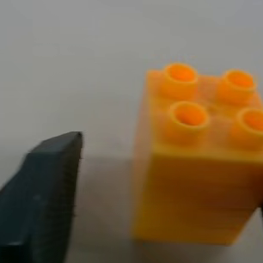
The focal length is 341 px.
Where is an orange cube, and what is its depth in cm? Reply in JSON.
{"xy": [208, 157], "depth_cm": 7.5}
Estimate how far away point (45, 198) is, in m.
0.065
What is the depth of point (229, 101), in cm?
8.9
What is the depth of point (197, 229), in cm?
9.4
